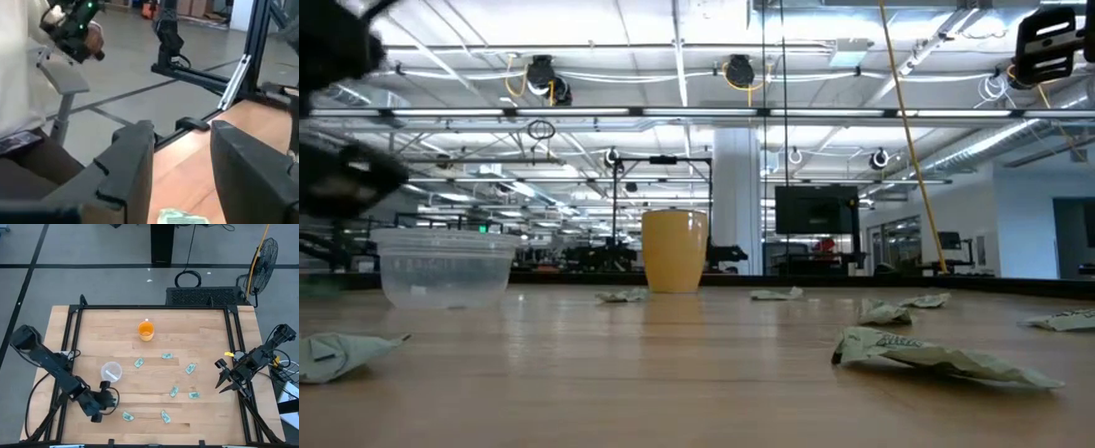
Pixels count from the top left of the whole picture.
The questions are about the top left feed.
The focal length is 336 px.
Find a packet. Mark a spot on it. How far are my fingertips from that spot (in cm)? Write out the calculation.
Where the fingertips would meet: pixel (180, 132), depth ≈ 10.9 cm
Packet: pixel (184, 222), depth ≈ 36.5 cm
Ahead = object depth − fingertip depth = 36.5 − 10.9 = 25.6 cm
Right of the fingertips ≈ 3.0 cm
Down from the fingertips ≈ 14.2 cm
Distance = √(ahead² + right² + down²) = √(25.6² + 3.0² + 14.2²) = 29.4 cm
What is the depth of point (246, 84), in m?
0.792
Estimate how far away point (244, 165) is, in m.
0.076
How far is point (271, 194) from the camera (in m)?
0.064
